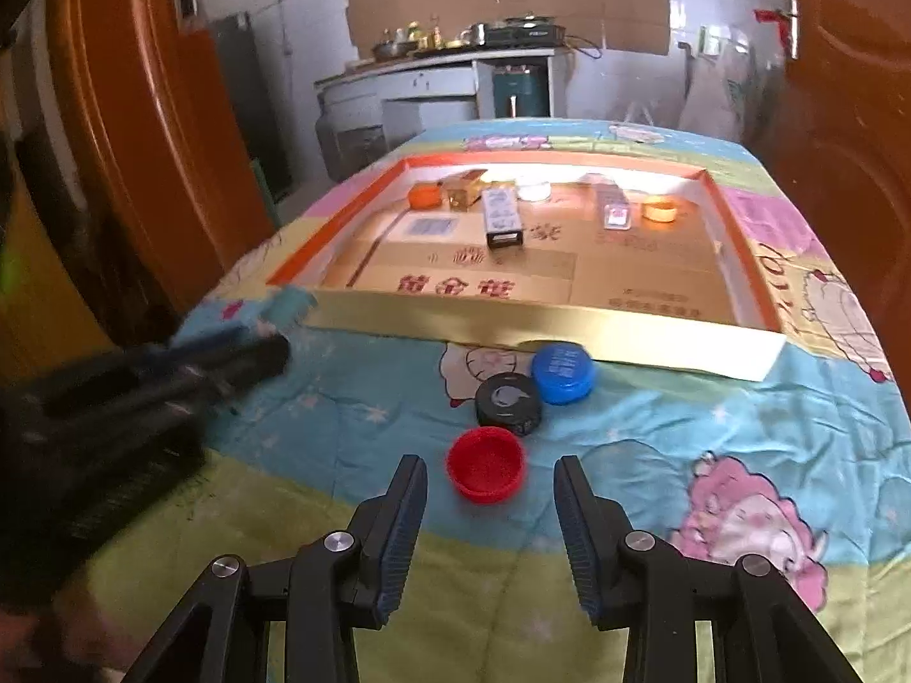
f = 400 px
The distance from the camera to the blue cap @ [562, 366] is 17.5 cm.
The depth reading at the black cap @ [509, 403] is 16.7 cm.
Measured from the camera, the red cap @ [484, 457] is 15.6 cm away.
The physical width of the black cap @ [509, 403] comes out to 2.8 cm.
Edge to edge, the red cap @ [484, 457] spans 3.1 cm.
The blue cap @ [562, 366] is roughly 2.8 cm across.
